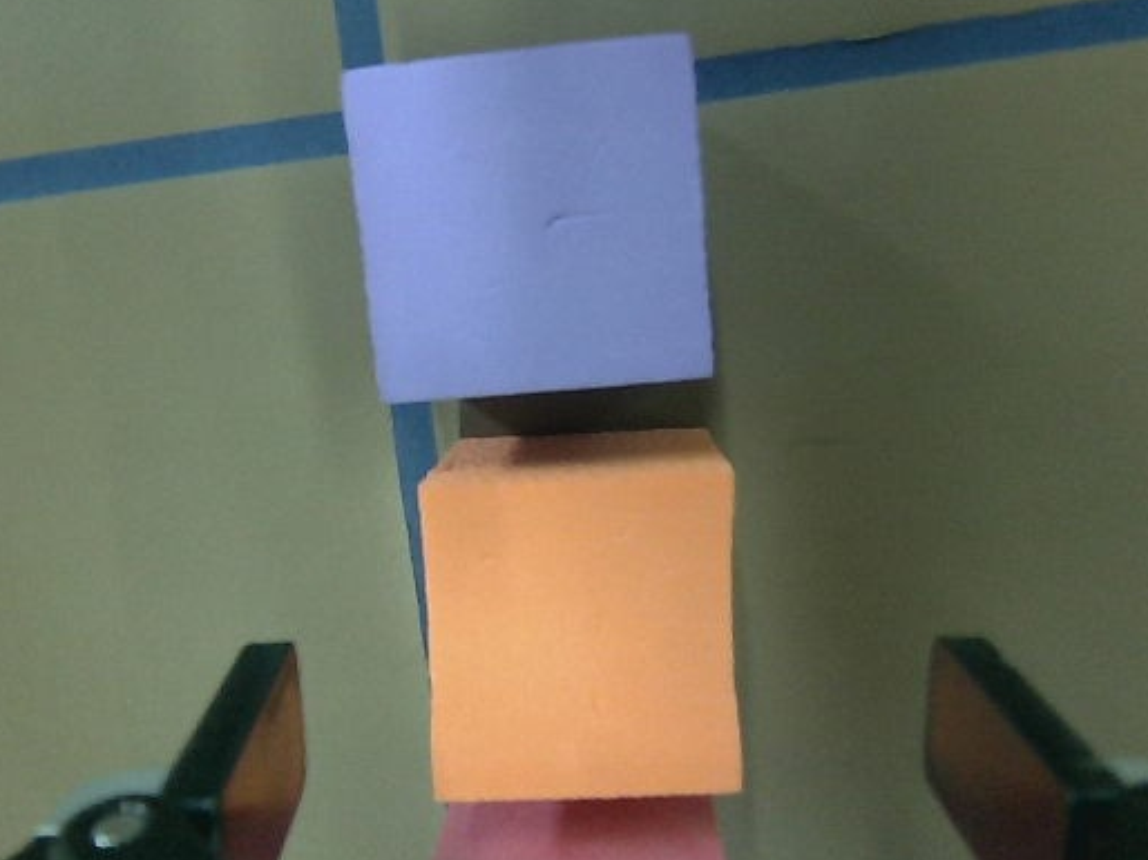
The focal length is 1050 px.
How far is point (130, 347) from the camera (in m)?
0.254
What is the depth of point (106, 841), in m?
0.096
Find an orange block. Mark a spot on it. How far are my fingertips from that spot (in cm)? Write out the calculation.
Where the fingertips would meet: pixel (614, 663), depth ≈ 15.9 cm
Orange block: pixel (577, 548), depth ≈ 19.1 cm
Ahead = object depth - fingertip depth = 19.1 - 15.9 = 3.2 cm
Right of the fingertips ≈ -0.4 cm
Down from the fingertips ≈ -1.3 cm
Straight-line distance = sqrt(ahead^2 + right^2 + down^2) = sqrt(3.2^2 + (-0.4)^2 + (-1.3)^2) = 3.5 cm
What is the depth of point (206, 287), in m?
0.251
